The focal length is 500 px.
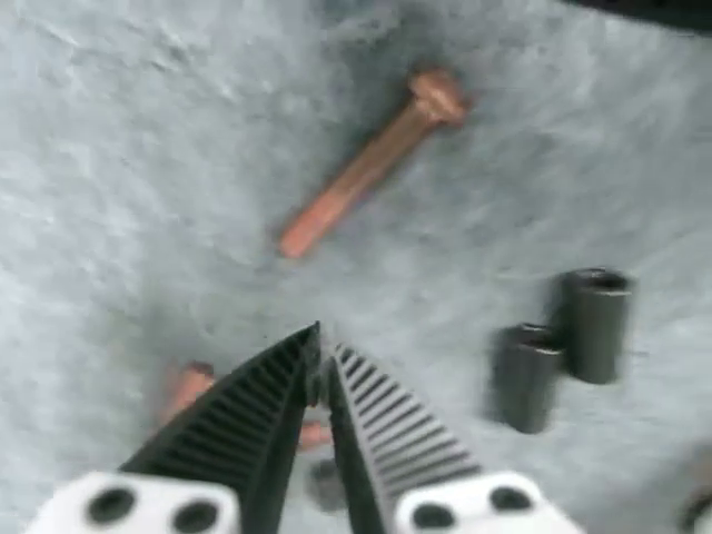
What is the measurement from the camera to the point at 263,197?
0.542 feet

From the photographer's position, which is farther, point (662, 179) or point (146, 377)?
point (146, 377)

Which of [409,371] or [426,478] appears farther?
[409,371]

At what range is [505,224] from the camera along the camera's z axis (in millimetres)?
162

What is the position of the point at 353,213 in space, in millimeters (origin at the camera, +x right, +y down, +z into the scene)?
(-1, -17, 164)

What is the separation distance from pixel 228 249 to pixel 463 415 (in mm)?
108

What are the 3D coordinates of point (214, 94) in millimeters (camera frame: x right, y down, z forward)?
(-43, -52, 153)

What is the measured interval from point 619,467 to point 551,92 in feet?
0.476

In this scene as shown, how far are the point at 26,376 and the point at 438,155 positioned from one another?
18.8 centimetres

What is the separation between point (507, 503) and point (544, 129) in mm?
111

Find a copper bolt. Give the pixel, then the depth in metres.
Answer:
(368,167), 0.153 metres

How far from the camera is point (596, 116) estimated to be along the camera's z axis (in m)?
0.147

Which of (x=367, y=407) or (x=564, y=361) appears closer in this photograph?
(x=367, y=407)

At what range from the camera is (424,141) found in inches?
6.04

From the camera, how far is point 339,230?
16.7cm

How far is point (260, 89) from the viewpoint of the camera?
0.152 m

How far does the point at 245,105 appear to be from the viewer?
0.505ft

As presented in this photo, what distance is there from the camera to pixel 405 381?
189mm
